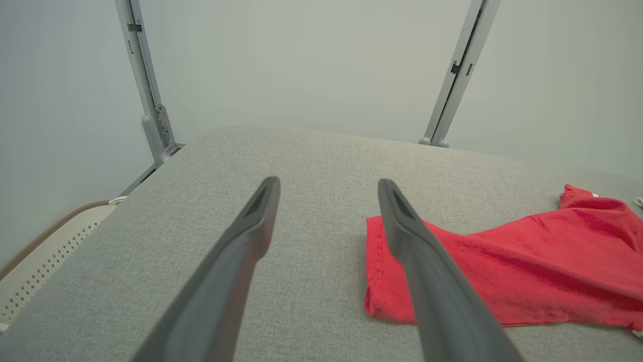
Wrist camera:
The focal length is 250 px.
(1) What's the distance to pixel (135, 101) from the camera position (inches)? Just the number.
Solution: 28.2
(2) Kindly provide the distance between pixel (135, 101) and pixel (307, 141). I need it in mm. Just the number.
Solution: 597
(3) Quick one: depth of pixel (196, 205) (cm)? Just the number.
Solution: 31.4
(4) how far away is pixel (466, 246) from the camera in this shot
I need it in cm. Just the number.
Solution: 23.9
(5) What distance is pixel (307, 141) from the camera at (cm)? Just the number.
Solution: 48.3
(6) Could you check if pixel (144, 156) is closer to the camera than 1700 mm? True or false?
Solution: True
